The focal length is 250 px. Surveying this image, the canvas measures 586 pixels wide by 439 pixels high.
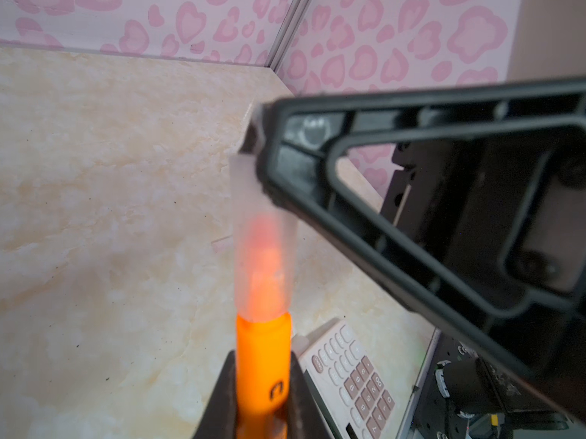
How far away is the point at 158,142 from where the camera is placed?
1.228 feet

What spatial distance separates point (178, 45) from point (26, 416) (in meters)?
0.627

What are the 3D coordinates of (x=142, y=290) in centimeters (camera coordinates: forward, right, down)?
(25.7, -16.4, 7.2)

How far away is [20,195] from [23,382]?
17.5 cm

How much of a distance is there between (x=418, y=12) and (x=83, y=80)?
0.653 meters

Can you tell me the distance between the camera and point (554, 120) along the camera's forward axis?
2.24 inches

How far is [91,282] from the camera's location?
9.18 inches

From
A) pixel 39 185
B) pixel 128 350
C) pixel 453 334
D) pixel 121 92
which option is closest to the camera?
pixel 453 334

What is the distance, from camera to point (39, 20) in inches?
13.62

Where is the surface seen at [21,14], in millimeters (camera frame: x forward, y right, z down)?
(327, -403, -286)

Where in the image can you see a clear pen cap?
(262, 246)

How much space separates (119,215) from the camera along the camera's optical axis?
0.283 m

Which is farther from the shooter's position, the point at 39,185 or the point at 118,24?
the point at 118,24

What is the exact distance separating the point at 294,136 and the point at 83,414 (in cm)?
27.3

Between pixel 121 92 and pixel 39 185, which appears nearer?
pixel 39 185

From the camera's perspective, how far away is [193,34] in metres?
0.543

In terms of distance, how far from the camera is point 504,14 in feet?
1.688

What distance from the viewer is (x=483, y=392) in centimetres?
36.5
